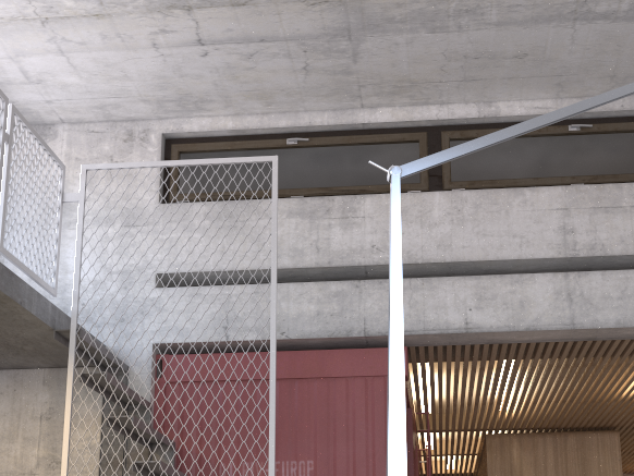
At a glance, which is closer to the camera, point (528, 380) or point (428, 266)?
point (428, 266)

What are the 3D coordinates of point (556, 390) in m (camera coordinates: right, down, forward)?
(2.23, 1.41, 8.69)

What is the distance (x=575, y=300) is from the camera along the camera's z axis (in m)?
6.93

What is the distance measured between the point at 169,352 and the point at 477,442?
518 cm

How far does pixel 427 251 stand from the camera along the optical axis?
7.22 meters

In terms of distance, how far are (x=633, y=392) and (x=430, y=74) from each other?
3771 millimetres

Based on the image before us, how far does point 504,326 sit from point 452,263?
2.08 ft

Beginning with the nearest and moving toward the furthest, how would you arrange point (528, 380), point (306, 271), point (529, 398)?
1. point (306, 271)
2. point (528, 380)
3. point (529, 398)

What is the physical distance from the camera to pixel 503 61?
710 cm

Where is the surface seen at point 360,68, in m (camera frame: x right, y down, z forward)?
(0.32, -1.22, 7.21)

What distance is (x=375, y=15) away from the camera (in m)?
6.62

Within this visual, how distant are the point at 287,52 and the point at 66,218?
220cm

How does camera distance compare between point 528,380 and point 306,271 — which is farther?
point 528,380

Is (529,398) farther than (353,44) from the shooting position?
Yes

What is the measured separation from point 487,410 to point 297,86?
13.3 ft

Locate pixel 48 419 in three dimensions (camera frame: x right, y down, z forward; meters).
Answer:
(-1.99, 1.35, 7.10)

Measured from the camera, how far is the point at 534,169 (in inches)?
294

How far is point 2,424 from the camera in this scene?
7.13 meters

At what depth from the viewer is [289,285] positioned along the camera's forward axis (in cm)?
726

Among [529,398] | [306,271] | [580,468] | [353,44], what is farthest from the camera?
[580,468]

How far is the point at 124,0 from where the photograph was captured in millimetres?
6525

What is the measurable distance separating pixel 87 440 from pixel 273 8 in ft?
10.9

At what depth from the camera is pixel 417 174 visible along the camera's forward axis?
7.58m
